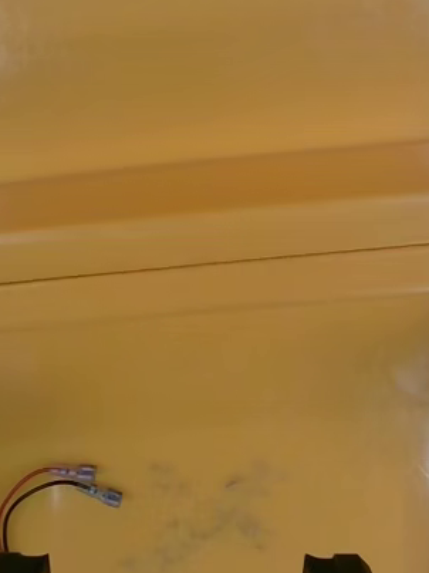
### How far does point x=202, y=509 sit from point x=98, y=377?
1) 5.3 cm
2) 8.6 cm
2

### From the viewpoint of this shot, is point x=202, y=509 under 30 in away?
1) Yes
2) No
1

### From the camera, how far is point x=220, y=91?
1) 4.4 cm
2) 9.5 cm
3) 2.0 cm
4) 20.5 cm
4

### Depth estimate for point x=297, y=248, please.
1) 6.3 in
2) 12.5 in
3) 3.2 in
1

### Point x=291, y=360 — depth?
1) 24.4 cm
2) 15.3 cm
1

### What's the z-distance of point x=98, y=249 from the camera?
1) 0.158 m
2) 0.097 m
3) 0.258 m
1

